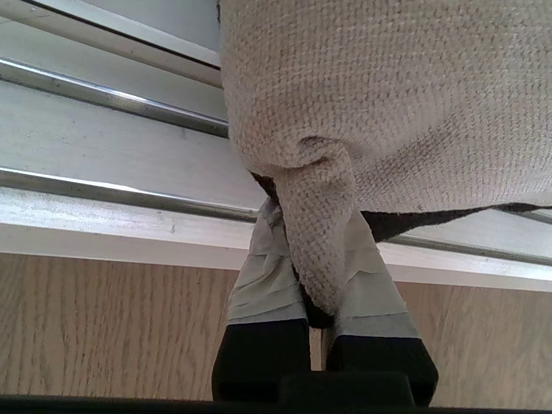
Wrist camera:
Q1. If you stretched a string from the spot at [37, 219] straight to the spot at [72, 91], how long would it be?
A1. 6.1 centimetres.

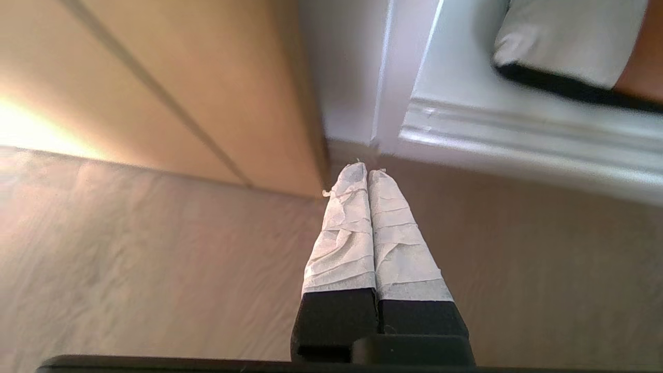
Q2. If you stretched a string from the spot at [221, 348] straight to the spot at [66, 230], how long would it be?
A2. 42.8 centimetres.

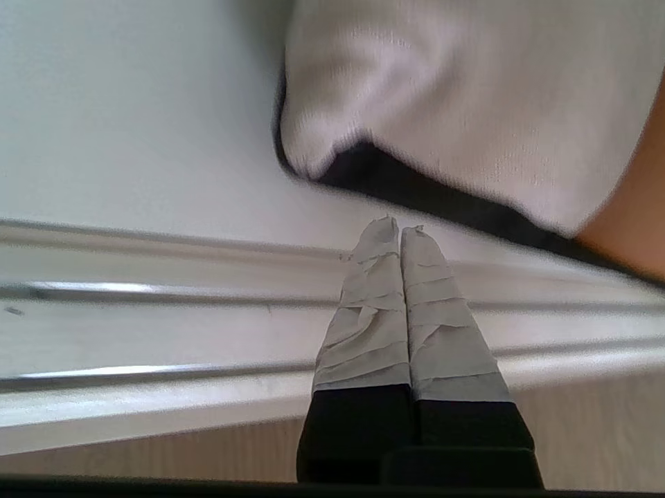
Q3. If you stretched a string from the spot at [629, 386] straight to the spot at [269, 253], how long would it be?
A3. 62.7 centimetres.

